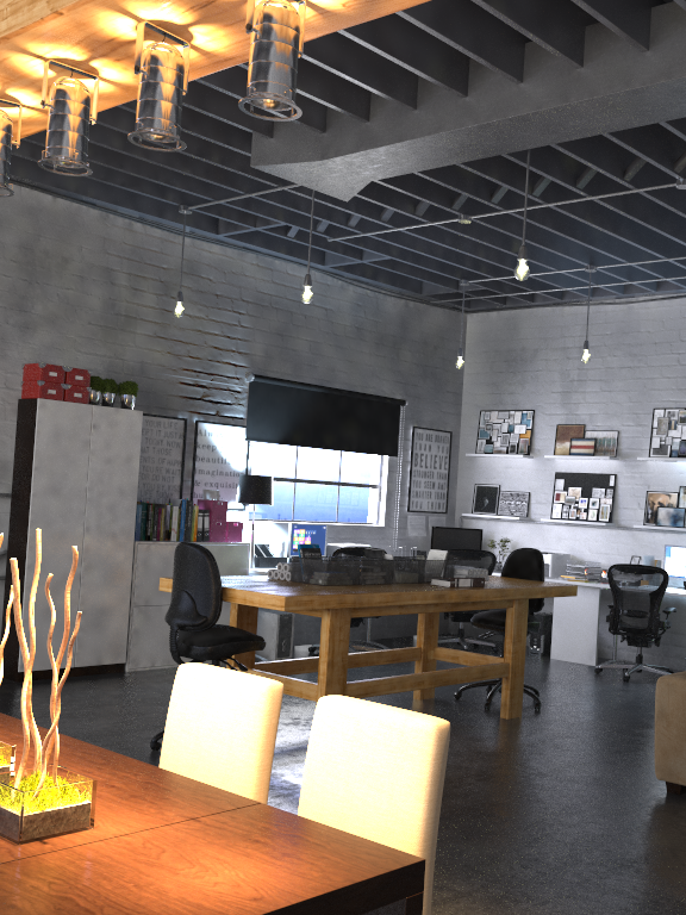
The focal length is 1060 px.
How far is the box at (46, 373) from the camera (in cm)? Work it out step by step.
Edges: (22, 371), (65, 374)
Real size ≈ 31.7 cm
Size in pixels = √((65 - 22)² + (374 - 371)²) = 43 px
Distance = focal length · real size / size in pixels = 1060 · 31.7 / 43 = 781.4 cm
